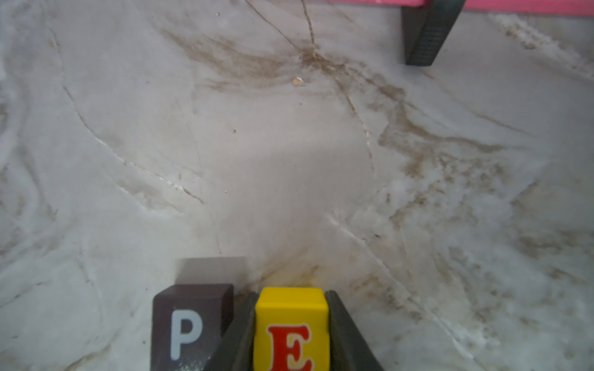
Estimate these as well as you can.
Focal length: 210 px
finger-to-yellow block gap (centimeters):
1.7
